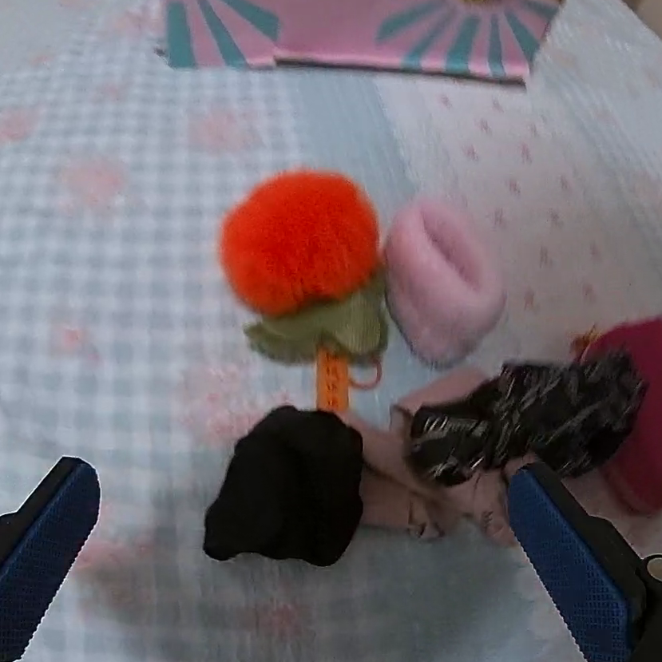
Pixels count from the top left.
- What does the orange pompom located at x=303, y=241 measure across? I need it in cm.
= 8.3
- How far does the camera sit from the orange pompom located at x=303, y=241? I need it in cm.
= 24.1
